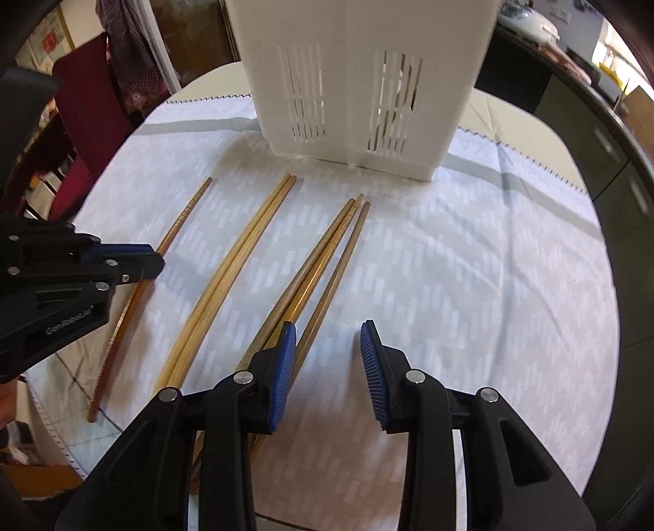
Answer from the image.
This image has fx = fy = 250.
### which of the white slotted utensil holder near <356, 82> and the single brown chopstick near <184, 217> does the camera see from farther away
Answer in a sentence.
Of the white slotted utensil holder near <356, 82> and the single brown chopstick near <184, 217>, the one sitting further away is the single brown chopstick.

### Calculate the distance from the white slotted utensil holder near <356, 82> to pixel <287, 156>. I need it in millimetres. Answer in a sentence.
The 3D distance between the white slotted utensil holder near <356, 82> and pixel <287, 156> comes to 90 mm.

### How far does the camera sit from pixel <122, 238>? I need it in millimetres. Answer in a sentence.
The z-distance from the camera to pixel <122, 238> is 165 mm.

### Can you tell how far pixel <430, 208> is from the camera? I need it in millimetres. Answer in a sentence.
Looking through the camera, pixel <430, 208> is about 160 mm away.

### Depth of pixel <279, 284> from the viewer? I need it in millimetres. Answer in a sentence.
From where the picture was taken, pixel <279, 284> is about 144 mm away.

